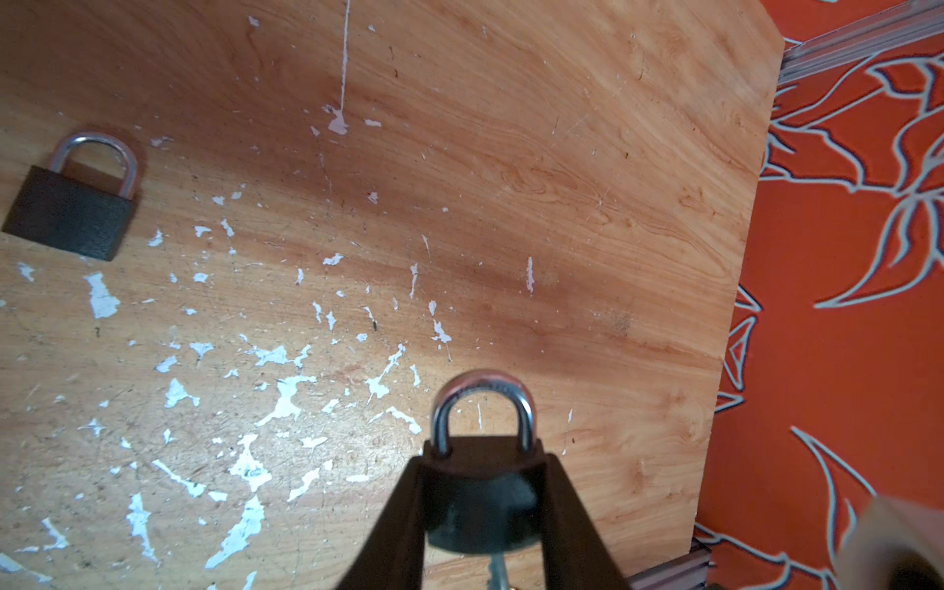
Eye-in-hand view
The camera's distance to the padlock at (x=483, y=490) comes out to 3.1 inches.
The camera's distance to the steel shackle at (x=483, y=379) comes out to 3.2 inches.
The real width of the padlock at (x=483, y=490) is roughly 1.2 inches.
